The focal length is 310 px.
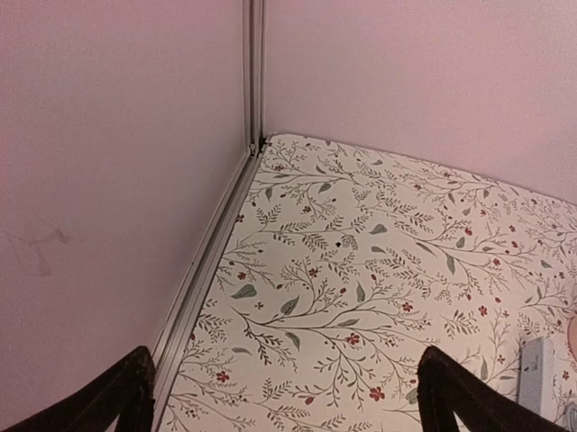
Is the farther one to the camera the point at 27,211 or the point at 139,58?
the point at 139,58

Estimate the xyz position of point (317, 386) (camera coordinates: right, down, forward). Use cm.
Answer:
(3.7, 20.0, 31.2)

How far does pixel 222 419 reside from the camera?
0.28 metres

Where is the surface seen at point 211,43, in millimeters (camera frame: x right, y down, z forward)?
(-99, -225, 361)

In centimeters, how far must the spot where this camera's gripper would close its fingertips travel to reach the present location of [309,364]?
27.0

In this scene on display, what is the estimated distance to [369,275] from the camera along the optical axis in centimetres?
41.2

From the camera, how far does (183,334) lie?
13.55 inches

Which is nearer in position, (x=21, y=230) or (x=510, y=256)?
(x=21, y=230)

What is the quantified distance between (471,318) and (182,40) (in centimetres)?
51.6

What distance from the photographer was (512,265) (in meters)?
0.43

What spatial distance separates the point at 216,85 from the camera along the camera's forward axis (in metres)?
0.42

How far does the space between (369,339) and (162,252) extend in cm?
27.9

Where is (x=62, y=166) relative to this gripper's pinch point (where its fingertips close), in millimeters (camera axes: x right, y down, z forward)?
(-160, -85, 86)

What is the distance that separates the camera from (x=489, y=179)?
0.57 metres

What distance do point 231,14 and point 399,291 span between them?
18.51 inches

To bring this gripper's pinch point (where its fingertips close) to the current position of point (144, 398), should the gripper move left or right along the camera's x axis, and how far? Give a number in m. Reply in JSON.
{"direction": "left", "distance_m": 0.047}

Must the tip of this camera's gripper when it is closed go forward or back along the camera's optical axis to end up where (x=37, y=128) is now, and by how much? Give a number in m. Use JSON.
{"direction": "forward", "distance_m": 0.054}

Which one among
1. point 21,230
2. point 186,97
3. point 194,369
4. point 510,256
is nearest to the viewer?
point 21,230

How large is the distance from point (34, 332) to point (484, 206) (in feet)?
2.23

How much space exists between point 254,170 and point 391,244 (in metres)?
0.27

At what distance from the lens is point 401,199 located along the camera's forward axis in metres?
0.52

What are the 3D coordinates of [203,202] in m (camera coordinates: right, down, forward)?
(-0.126, -0.015, 0.458)

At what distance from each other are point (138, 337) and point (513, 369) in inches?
19.65

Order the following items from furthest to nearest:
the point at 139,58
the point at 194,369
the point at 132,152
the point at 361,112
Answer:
the point at 361,112 > the point at 194,369 > the point at 132,152 > the point at 139,58

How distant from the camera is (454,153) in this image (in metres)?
0.56

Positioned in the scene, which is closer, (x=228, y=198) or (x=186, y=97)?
(x=186, y=97)

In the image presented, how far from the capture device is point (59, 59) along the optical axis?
148 mm
